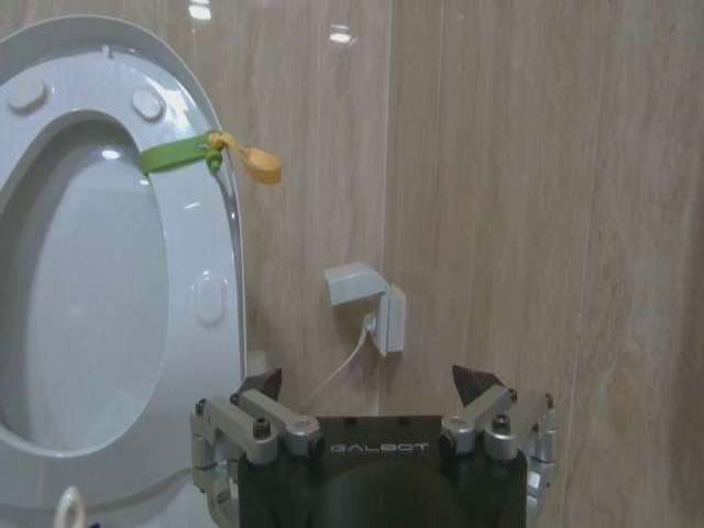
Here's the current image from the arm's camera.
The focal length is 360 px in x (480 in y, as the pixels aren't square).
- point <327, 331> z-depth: 0.758 m.
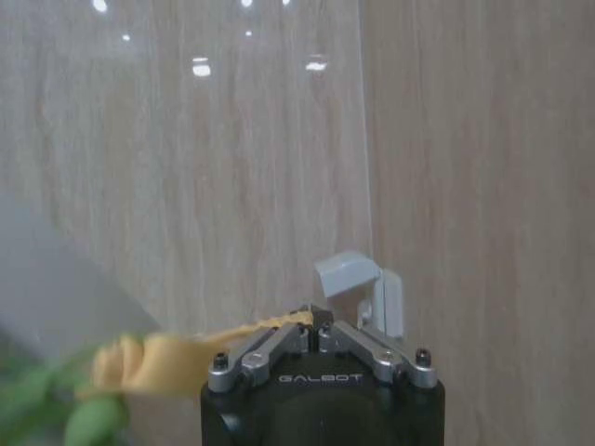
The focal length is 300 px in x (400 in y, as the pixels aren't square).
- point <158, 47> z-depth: 0.546 m.
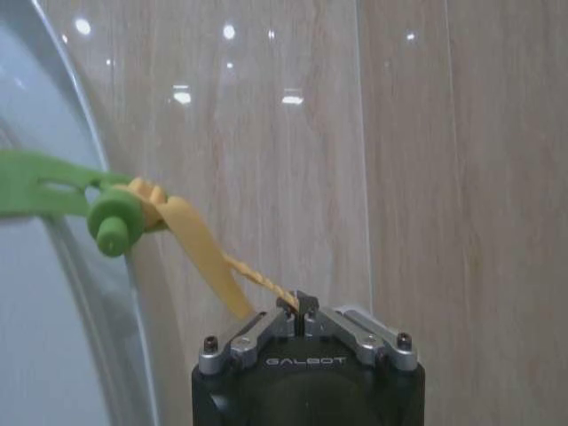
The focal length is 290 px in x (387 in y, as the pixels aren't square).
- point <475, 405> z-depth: 0.340 m.
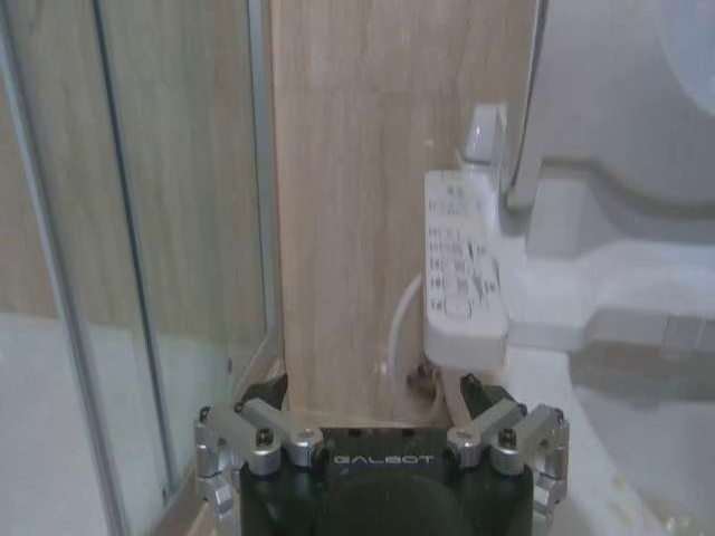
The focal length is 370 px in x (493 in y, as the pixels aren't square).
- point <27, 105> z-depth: 0.289 m.
